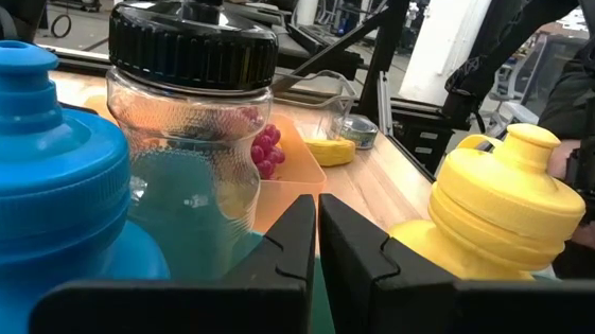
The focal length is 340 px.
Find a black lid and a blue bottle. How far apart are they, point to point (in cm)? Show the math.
Black lid: pixel (182, 44), depth ≈ 11.6 cm
Blue bottle: pixel (39, 232), depth ≈ 7.7 cm
Offset in the image plane ≈ 5.8 cm
Depth offset = 11.6 - 7.7 = 3.9 cm
Distance = √(offset in the image plane² + depth offset²) = √(5.8² + 3.9²) = 7.0 cm
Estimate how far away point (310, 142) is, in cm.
50.7
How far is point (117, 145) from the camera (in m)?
0.093
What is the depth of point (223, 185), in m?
0.153
